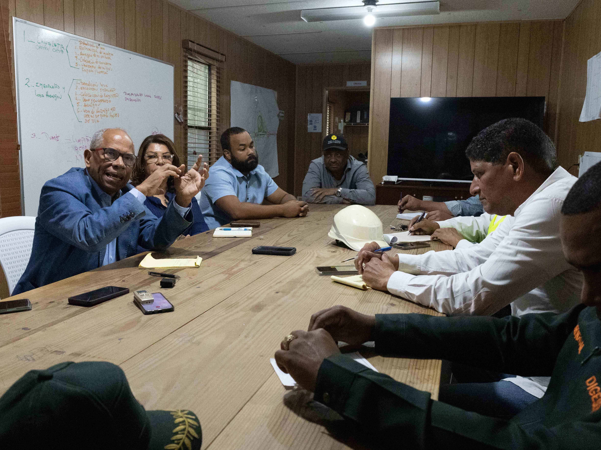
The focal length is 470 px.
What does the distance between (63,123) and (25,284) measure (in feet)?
6.23

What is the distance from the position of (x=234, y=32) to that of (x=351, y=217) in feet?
13.4

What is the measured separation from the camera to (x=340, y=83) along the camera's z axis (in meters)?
7.01

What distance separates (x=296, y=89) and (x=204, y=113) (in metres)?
2.50

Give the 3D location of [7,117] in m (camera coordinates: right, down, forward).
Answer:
(-1.77, -0.65, 2.92)

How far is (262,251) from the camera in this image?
1.92 m

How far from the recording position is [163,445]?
1.90ft

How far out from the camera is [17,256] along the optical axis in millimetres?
2125

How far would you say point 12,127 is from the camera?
2.97 meters

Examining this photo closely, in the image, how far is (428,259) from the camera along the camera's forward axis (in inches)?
64.4

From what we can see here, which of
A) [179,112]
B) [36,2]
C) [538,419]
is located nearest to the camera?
[538,419]

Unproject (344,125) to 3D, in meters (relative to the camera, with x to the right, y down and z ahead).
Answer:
(0.70, -1.57, 7.46)

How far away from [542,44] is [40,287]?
4952 millimetres

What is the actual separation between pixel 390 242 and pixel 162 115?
293 cm

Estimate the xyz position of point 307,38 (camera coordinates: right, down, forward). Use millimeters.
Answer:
(84, -2175, 5539)

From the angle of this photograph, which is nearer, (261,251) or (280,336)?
(280,336)

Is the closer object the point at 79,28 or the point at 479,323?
the point at 479,323

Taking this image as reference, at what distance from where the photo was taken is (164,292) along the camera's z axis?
1.40 metres

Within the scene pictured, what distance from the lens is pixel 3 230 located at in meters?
2.08

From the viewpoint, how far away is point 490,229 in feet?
7.41

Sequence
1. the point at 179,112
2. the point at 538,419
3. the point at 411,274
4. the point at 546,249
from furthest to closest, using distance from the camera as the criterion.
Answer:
1. the point at 179,112
2. the point at 411,274
3. the point at 546,249
4. the point at 538,419

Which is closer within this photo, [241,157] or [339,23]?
[241,157]

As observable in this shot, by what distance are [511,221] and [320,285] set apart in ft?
2.71
